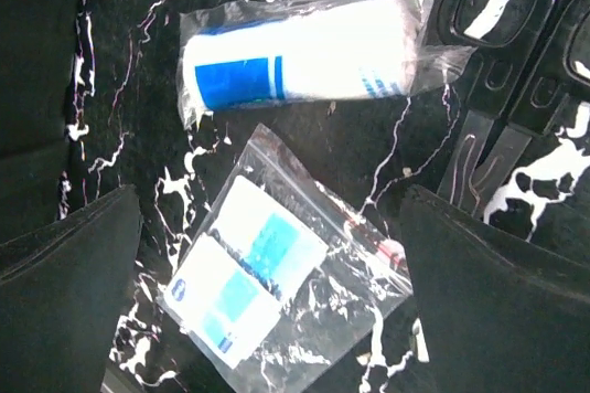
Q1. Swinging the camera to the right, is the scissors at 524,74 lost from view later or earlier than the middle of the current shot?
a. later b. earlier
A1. a. later

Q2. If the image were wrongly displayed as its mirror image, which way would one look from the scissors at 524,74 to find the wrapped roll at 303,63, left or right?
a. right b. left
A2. a. right

